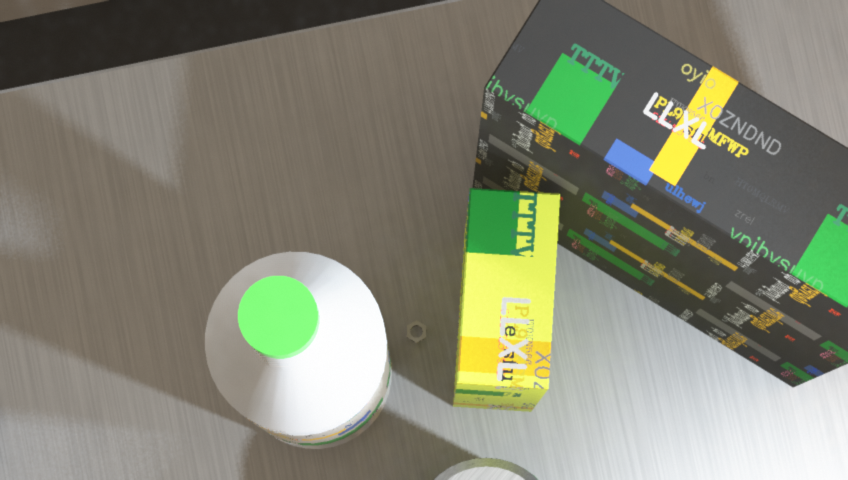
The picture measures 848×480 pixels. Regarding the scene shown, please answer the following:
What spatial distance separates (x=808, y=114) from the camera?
4.030 feet

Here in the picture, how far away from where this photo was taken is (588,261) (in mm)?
1215

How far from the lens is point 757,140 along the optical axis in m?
0.942

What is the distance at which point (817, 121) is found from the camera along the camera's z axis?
1228 millimetres

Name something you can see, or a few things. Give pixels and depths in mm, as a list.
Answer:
- bottle (300, 349): 916 mm

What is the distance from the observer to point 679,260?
1.056 meters

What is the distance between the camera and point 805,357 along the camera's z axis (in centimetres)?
110.1

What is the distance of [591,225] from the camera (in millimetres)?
1105

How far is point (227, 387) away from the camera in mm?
1017

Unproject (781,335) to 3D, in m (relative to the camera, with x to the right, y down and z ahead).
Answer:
(0.159, 0.042, 1.083)

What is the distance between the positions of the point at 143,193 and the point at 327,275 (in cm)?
23.8

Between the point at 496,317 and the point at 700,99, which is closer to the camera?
the point at 700,99

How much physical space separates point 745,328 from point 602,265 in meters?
0.101

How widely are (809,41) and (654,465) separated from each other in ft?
0.748

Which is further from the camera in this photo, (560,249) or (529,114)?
(560,249)

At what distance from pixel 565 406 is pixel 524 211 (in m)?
0.196

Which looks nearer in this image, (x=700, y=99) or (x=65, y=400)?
(x=700, y=99)

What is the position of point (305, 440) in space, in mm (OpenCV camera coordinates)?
(-54, 91, 1110)
